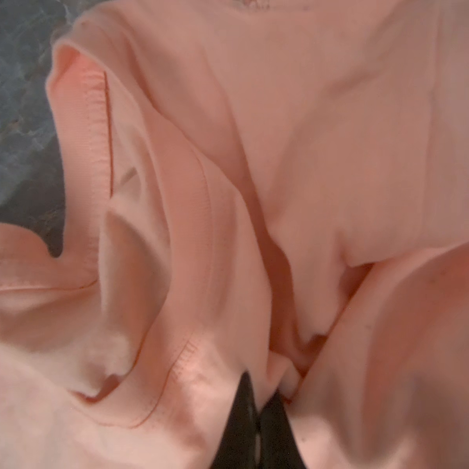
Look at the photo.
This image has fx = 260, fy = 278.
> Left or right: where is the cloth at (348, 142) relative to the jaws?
Right.
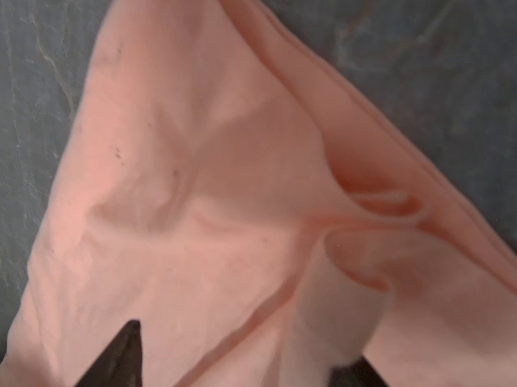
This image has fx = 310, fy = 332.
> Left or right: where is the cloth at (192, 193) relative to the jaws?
Left.
